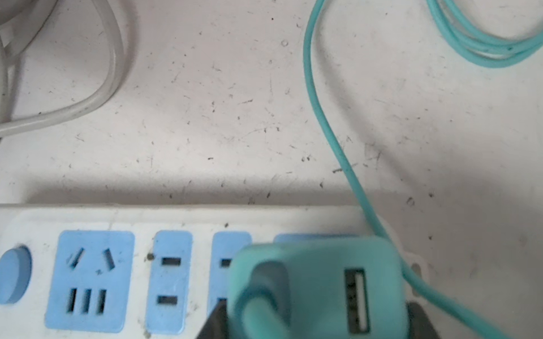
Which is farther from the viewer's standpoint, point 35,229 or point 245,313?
point 35,229

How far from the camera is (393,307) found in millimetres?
86

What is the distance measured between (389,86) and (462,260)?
0.077 metres

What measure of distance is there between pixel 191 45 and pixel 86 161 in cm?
7.7

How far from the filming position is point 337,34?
0.594 feet

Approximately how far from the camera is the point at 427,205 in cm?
16.2

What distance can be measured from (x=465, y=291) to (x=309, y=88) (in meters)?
0.106

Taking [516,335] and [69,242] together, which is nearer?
[516,335]

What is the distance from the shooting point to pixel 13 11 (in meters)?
0.229

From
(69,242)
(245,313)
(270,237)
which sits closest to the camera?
(245,313)

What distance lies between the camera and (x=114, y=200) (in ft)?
0.663

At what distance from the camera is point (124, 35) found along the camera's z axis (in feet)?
0.704

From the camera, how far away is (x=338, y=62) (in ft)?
0.589

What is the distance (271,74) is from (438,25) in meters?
0.083

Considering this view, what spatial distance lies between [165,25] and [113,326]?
136mm

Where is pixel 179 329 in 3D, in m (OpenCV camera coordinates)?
(-0.032, 0.052, 0.154)

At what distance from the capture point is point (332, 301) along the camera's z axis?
88 mm

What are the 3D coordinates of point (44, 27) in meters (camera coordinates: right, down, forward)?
(-0.131, -0.079, 0.230)

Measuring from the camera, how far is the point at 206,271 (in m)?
0.153

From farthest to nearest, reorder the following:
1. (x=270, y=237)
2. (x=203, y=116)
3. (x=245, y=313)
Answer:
(x=203, y=116)
(x=270, y=237)
(x=245, y=313)

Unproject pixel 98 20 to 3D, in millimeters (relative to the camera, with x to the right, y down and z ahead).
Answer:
(-98, -81, 221)

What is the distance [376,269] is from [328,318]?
0.047 ft

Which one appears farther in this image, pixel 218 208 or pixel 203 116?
pixel 203 116
